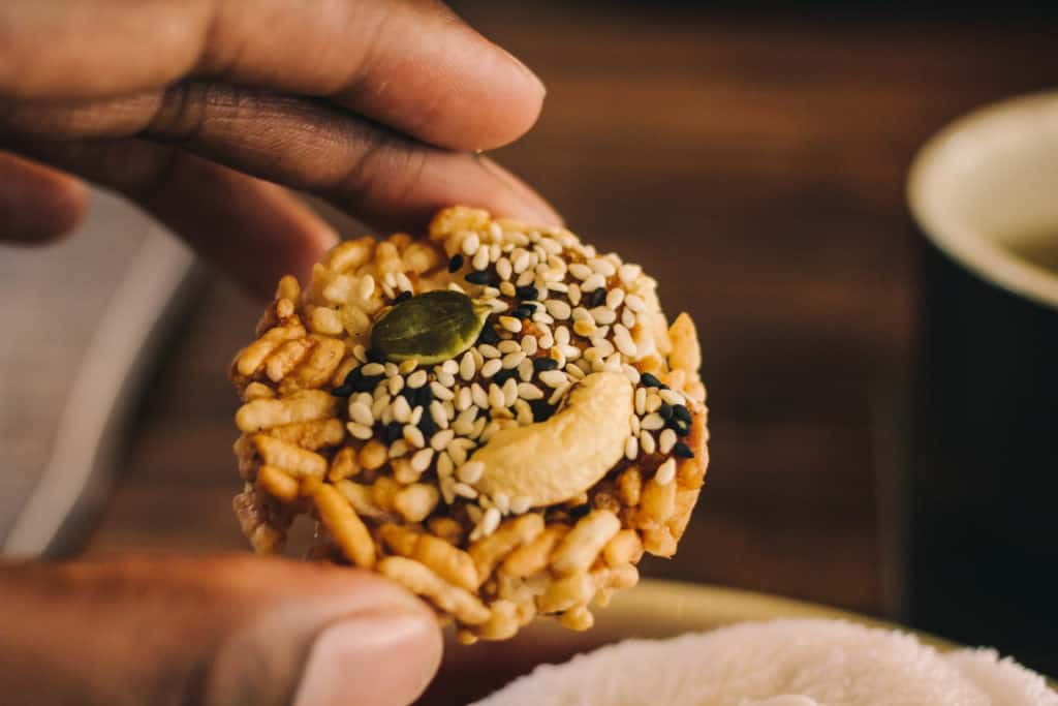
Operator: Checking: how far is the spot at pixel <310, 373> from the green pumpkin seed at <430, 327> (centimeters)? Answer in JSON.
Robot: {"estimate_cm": 1.2}
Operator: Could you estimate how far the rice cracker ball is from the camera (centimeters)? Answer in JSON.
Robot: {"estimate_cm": 16.4}
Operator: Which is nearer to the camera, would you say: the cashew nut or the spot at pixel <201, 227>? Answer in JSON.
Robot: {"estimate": "cashew nut"}
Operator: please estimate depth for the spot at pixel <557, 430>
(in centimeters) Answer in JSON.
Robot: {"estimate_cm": 15.8}
